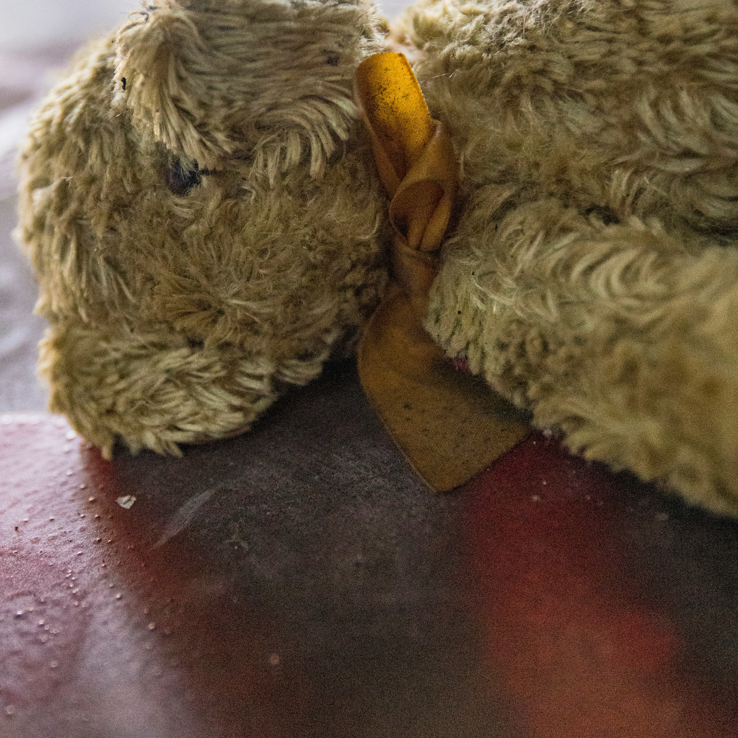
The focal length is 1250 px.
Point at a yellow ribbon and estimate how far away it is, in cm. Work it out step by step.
Pixel: (396, 329)
Opposite edges: (387, 52), (450, 488)
Apparent size = √((450 − 387)² + (488 − 52)²) = 441 px
Physical size ≈ 8.5 cm
Distance = focal length × physical size / apparent size = 1250 × 8.5 / 441 = 24.1 cm
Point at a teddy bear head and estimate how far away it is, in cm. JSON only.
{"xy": [203, 201], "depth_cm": 22.7}
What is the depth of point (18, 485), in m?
0.269
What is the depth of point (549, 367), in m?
0.213
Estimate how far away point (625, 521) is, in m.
0.224
